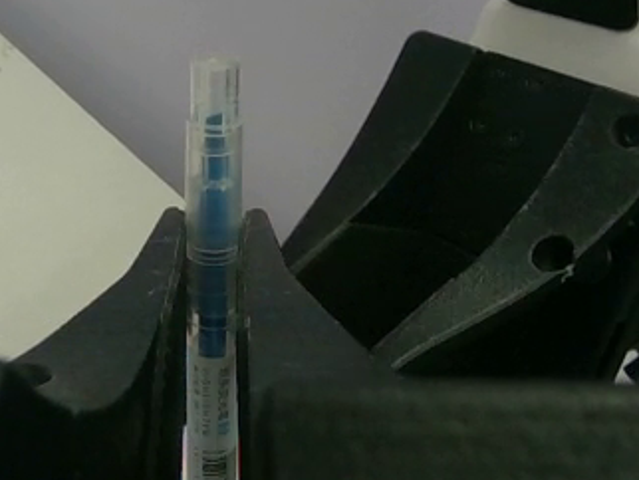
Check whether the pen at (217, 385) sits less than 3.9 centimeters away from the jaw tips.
Yes.
